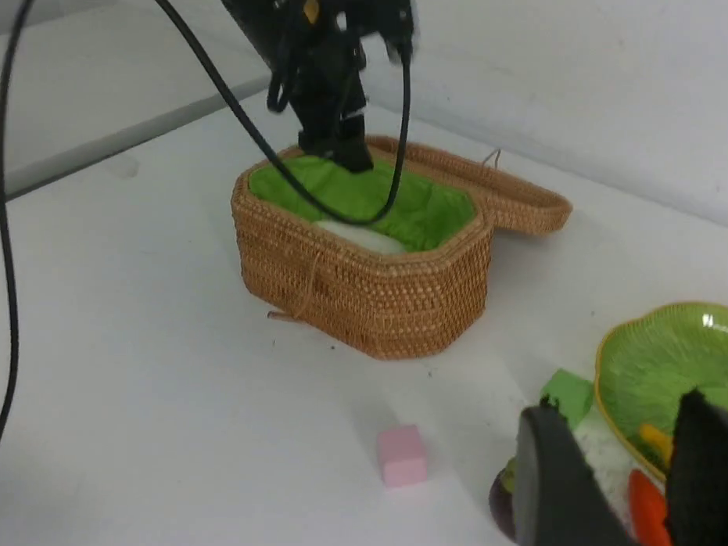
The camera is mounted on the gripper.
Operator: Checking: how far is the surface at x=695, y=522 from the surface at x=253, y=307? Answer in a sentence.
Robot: The surface at x=253, y=307 lies at a distance from the surface at x=695, y=522 of about 27.5 in.
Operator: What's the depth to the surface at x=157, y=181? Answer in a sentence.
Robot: In camera coordinates, the surface at x=157, y=181 has a depth of 40.2 in.
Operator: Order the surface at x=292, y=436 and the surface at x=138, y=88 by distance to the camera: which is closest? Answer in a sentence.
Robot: The nearer to the camera, of the surface at x=292, y=436 and the surface at x=138, y=88, is the surface at x=292, y=436.
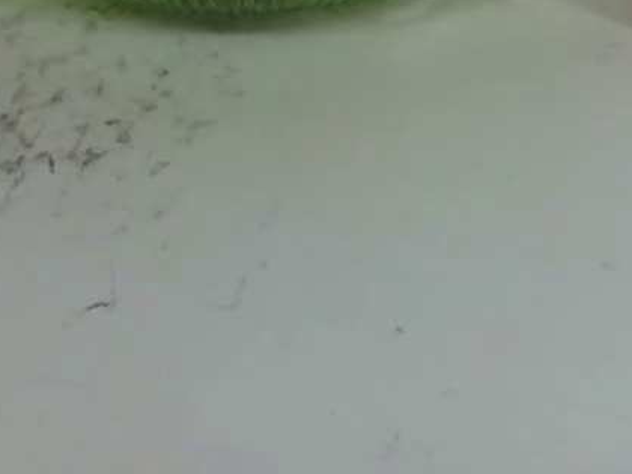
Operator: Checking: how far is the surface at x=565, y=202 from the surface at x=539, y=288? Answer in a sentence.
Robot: The surface at x=539, y=288 lies at a distance from the surface at x=565, y=202 of about 1.2 in.
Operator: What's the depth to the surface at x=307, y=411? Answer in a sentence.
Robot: In camera coordinates, the surface at x=307, y=411 has a depth of 11.9 in.
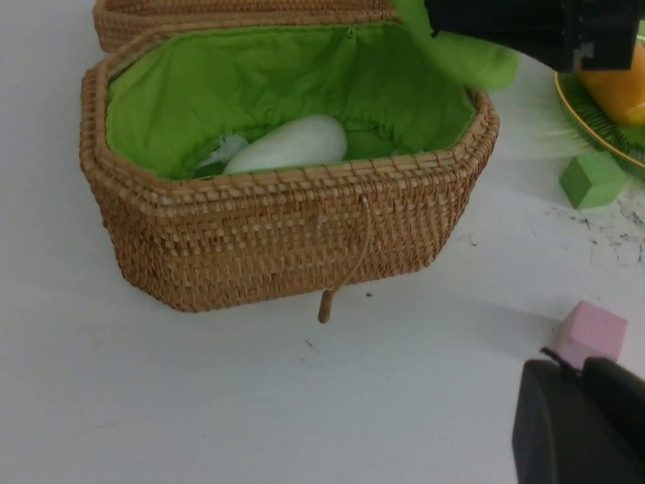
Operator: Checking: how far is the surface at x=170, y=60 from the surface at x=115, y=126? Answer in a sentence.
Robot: The surface at x=115, y=126 lies at a distance from the surface at x=170, y=60 of about 2.7 in.
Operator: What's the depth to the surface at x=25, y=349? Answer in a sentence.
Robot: In camera coordinates, the surface at x=25, y=349 has a depth of 16.0 in.
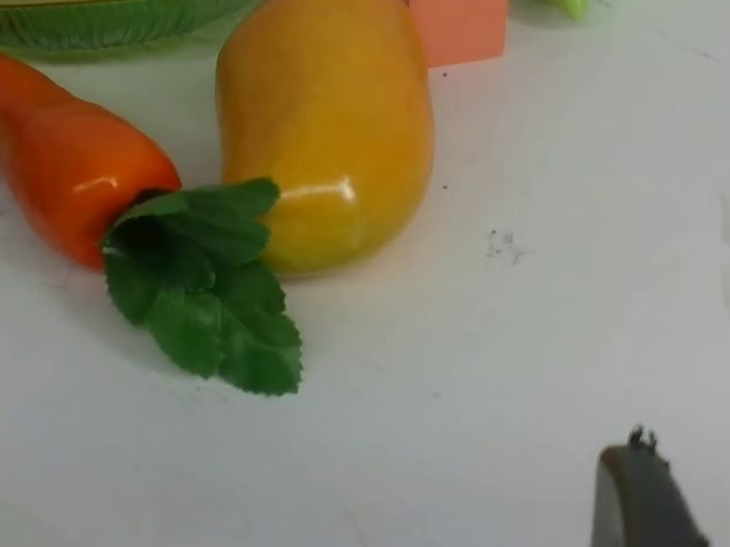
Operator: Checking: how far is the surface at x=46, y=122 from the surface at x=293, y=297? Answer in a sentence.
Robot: The surface at x=293, y=297 lies at a distance from the surface at x=46, y=122 of about 3.5 in.
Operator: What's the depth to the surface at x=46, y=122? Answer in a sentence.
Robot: In camera coordinates, the surface at x=46, y=122 has a depth of 12.4 in.
